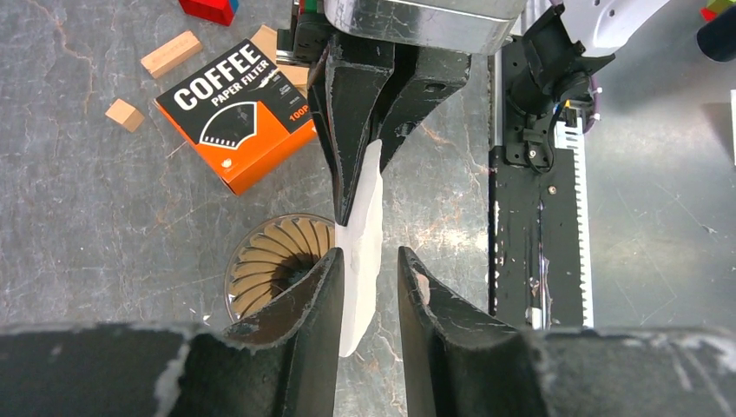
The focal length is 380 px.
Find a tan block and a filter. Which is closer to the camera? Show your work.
Tan block: pixel (182, 47), depth ≈ 48.2 cm
Filter: pixel (282, 248), depth ≈ 34.2 cm
Comparison: 34.2 < 48.2
Closer to the camera: filter
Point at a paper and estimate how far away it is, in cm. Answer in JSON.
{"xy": [358, 238], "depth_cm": 18.9}
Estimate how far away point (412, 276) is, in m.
0.11
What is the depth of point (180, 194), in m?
0.45
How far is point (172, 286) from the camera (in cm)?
42.8
